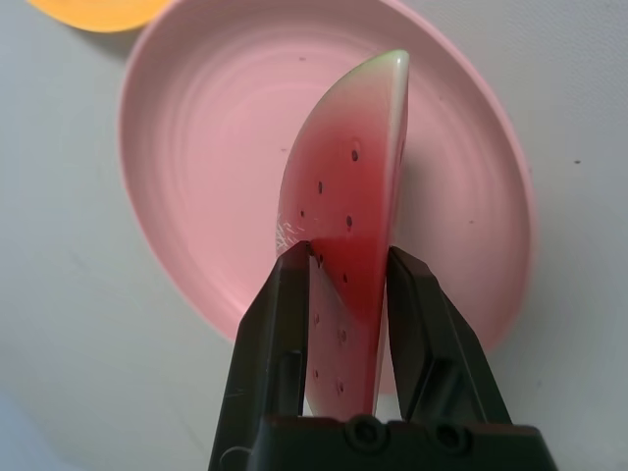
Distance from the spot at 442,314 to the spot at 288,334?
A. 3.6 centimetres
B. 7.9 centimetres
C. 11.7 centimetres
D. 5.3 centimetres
A
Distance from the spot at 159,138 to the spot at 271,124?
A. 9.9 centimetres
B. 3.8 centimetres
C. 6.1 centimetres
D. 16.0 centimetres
C
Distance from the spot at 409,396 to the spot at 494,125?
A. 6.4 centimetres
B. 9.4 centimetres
B
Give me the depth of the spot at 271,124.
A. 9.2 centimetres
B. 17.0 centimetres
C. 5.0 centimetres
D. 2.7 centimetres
B
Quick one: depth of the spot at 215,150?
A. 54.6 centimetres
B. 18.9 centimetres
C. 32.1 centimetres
B
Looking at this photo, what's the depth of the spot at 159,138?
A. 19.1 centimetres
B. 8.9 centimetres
A
